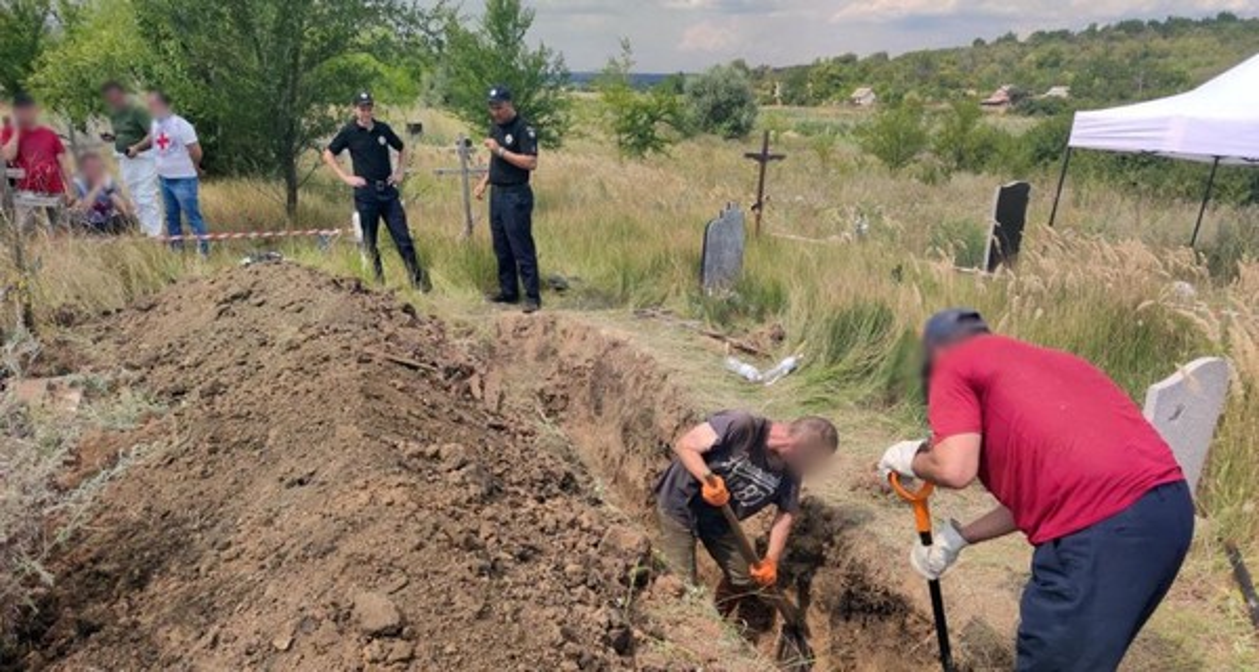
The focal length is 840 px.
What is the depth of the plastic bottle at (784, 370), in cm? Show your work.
Edge pixels: (764, 384), (800, 356)
Physical span ~ 32.6 cm
Span in pixels = sqrt((800 - 764)**2 + (384 - 356)**2) = 46 px
Depth = focal length * physical span / span in pixels = 840 * 32.6 / 46 = 595.3 cm
